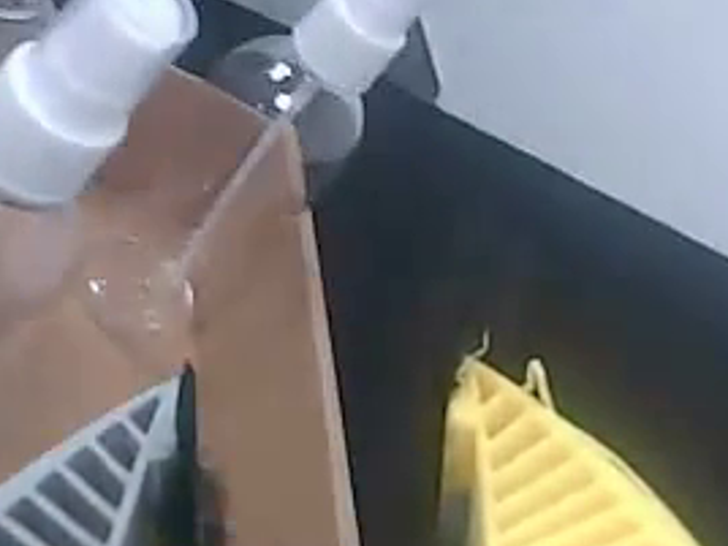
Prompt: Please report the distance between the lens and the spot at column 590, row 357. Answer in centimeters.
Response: 50.6 cm

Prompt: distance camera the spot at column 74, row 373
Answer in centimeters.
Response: 33.0 cm

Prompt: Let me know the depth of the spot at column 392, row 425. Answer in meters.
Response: 0.403 m

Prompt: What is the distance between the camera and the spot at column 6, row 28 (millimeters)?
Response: 254 mm

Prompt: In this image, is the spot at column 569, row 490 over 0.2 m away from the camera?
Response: no

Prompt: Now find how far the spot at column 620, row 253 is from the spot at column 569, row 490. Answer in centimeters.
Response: 48.4 cm

